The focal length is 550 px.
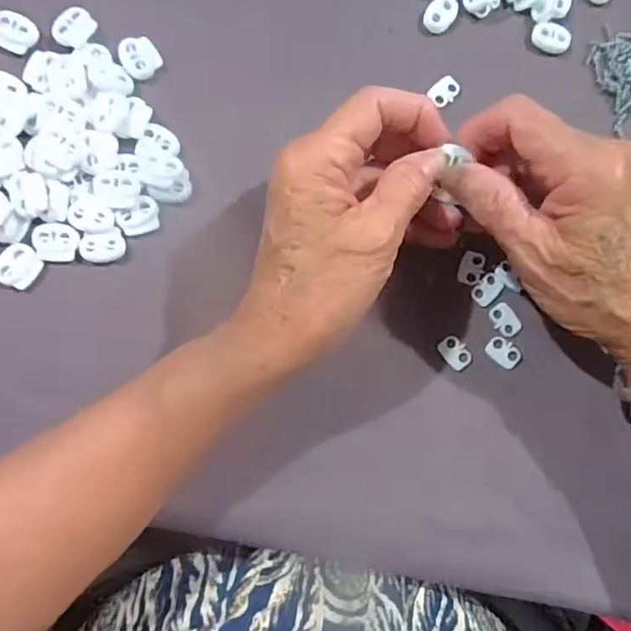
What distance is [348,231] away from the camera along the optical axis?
0.22 metres

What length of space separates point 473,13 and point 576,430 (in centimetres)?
24.3

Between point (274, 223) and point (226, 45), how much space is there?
503 mm

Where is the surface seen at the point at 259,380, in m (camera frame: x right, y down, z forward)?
(-0.023, 0.027, 0.225)

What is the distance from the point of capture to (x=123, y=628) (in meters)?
0.31

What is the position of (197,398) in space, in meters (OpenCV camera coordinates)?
(-0.048, 0.034, 0.230)

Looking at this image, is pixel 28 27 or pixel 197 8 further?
pixel 197 8

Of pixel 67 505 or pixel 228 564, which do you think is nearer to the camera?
pixel 67 505

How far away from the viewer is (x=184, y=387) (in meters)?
0.23

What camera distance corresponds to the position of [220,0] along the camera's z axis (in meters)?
0.62

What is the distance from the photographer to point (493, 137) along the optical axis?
0.24 metres

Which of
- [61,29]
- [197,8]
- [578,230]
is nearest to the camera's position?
[578,230]

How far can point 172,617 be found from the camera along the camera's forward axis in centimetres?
29.6

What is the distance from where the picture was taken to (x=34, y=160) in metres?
0.29

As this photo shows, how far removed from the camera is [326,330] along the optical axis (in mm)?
220

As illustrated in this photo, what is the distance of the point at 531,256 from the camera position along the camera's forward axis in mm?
231

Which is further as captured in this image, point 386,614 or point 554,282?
point 386,614

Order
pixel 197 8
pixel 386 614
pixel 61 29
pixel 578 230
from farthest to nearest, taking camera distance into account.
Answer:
1. pixel 197 8
2. pixel 61 29
3. pixel 386 614
4. pixel 578 230

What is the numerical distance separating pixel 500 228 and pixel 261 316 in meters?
0.11

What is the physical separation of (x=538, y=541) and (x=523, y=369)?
9.4 centimetres

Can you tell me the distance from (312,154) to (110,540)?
18.9 centimetres

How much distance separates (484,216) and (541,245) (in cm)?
2.8

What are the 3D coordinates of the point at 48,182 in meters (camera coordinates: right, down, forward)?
(-0.131, -0.065, 0.288)
